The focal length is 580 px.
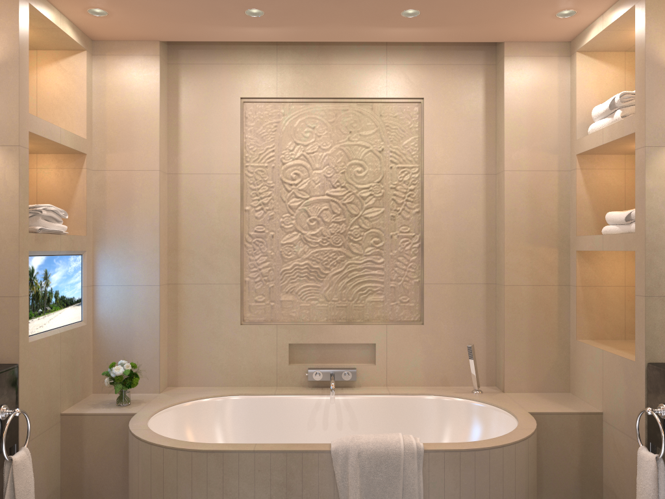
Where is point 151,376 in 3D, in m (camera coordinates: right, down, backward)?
(-1.01, 0.71, -3.20)

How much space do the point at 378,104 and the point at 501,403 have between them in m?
1.80

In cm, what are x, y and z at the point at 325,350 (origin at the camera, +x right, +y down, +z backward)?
(-4, 60, -340)

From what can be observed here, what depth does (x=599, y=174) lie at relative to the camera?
10.3ft

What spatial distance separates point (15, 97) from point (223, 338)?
5.38ft

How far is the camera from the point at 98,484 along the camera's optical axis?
9.25 ft

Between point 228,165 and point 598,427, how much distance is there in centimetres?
241

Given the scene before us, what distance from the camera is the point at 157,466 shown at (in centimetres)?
237

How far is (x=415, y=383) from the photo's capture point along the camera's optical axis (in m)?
3.36

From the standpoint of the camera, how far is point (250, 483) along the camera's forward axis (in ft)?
7.54

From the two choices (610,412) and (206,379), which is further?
(206,379)

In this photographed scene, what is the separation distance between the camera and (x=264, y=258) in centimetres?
338

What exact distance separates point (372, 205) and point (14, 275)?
6.17 feet

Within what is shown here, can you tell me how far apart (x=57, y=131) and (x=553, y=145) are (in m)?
2.60

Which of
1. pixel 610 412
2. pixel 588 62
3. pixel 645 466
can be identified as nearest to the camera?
pixel 645 466

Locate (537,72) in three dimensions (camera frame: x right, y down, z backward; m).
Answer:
(1.14, -0.99, -3.22)

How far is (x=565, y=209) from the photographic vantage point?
3.22 meters

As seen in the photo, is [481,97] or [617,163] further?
[481,97]

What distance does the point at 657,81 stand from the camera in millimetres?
2460

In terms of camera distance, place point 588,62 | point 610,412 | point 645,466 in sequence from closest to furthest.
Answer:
point 645,466, point 610,412, point 588,62

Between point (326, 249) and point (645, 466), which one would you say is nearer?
point (645, 466)

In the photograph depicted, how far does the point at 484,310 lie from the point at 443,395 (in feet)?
1.84

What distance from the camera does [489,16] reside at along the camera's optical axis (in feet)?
9.41
